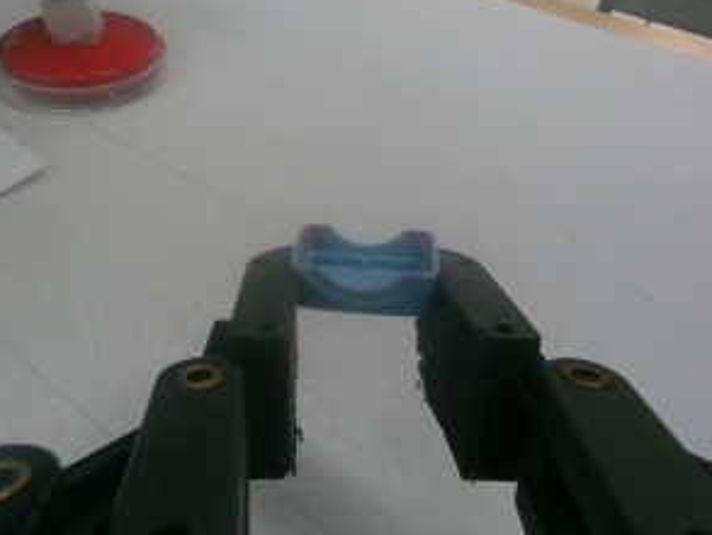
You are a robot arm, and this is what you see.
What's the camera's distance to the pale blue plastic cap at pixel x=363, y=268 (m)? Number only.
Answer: 0.082
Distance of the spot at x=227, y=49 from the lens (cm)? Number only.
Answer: 28.5
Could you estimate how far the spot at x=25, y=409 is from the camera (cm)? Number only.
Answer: 13.5
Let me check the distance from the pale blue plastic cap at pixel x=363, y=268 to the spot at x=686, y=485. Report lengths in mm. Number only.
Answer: 47
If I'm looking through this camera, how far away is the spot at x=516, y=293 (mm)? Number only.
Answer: 191
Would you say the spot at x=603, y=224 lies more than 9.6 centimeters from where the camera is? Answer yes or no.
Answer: Yes.
